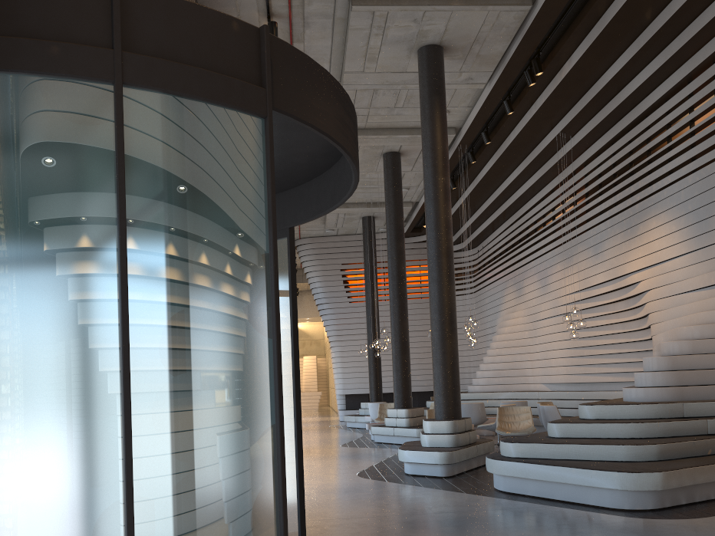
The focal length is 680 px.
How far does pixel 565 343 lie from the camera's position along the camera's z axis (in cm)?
1404

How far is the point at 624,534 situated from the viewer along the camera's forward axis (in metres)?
5.06

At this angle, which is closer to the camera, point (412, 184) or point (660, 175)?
point (660, 175)

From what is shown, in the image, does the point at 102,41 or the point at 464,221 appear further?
the point at 464,221

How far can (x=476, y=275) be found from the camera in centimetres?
2161

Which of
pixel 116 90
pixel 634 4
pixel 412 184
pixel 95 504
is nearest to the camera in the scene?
pixel 95 504

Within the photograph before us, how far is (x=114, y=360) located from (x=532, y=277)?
1440cm

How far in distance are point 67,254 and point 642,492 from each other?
18.0 ft

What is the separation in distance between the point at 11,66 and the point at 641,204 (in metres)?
10.1

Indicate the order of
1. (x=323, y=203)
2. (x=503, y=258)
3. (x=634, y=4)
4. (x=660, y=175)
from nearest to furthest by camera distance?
(x=323, y=203), (x=634, y=4), (x=660, y=175), (x=503, y=258)

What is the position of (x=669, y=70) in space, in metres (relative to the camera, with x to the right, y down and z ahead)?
(4.31, -2.71, 9.76)

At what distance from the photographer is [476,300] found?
21.0 metres

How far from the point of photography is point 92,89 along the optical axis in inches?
98.4

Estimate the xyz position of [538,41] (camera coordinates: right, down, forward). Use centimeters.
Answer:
(254, -315, 993)

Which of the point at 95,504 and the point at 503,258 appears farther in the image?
the point at 503,258

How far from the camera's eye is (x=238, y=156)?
9.10 feet

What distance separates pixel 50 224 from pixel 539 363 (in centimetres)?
1418

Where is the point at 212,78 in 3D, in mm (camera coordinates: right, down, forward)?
(-561, -728, 2733)

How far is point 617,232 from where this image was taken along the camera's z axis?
11.6 metres

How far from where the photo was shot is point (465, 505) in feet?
21.4

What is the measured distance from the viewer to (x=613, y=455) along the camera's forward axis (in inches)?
260

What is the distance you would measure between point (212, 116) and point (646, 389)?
21.9 feet

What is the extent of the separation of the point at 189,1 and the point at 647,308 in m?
9.59
